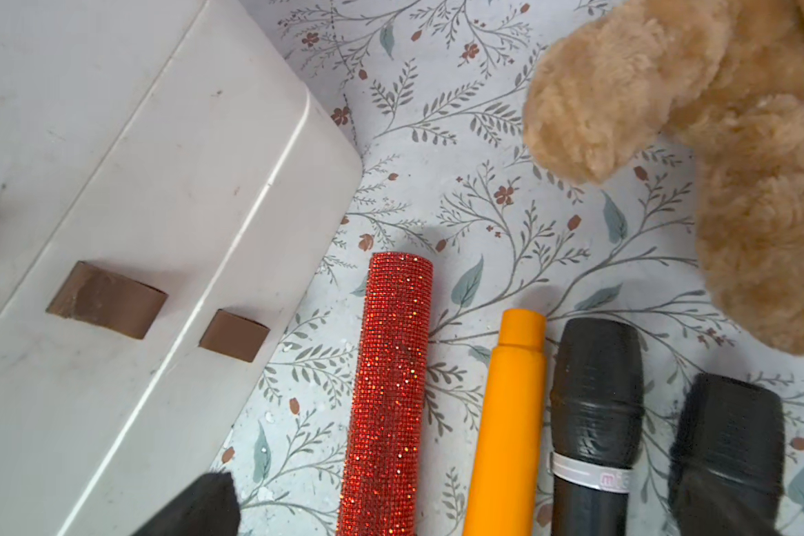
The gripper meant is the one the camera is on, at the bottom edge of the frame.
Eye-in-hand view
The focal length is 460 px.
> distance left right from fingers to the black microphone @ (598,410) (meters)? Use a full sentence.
The side-to-side move that centers the gripper on the black microphone @ (598,410) is 0.063 meters to the right.
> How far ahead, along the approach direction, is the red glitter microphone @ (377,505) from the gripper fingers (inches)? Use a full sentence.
Measured along the approach axis, the fingertips are short of the red glitter microphone @ (377,505) by 3.4 inches.
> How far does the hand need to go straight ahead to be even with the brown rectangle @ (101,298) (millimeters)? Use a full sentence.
Counting only the direction the gripper points, the brown rectangle @ (101,298) is ahead of the jaw tips by 93 millimeters.
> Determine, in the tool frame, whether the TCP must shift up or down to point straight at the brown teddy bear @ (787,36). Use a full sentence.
To aim directly at the brown teddy bear @ (787,36), the end effector must shift, in its own frame, up.
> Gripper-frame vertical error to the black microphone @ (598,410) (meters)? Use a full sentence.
In the gripper frame, the vertical correction needed to align with the black microphone @ (598,410) is 0.072 meters down.
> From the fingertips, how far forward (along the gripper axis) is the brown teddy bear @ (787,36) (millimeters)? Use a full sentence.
The approach depth from the fingertips to the brown teddy bear @ (787,36) is about 171 millimeters.
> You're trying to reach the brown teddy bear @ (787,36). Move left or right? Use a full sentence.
Horizontally, the brown teddy bear @ (787,36) is offset from the gripper to the right.
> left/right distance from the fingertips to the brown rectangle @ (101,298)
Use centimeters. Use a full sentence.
Lining my fingers up with the brown rectangle @ (101,298) takes a sideways move of 14.4 centimeters to the left.
